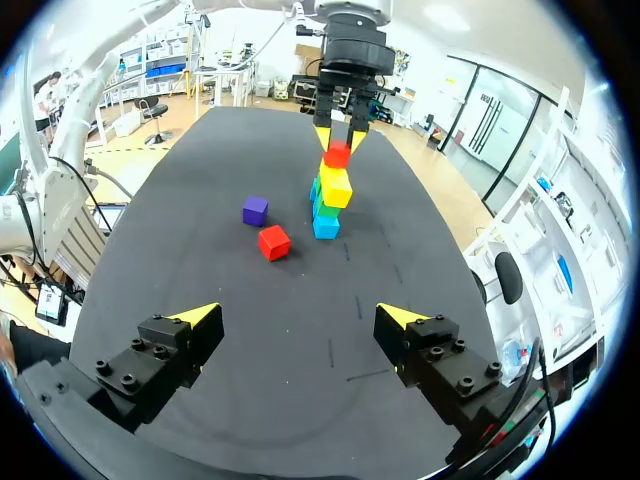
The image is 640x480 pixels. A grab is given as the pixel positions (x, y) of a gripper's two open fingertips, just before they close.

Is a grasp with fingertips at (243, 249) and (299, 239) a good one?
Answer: Yes

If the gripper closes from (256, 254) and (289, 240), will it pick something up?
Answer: Yes

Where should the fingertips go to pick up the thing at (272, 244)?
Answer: [[254, 261], [291, 236]]

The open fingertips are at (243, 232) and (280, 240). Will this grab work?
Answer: No

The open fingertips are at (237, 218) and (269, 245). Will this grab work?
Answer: No

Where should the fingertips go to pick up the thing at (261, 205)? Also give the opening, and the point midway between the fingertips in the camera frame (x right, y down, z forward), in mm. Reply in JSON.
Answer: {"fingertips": [[239, 211], [272, 219]], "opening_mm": 53, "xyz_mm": [-77, -27, 314]}

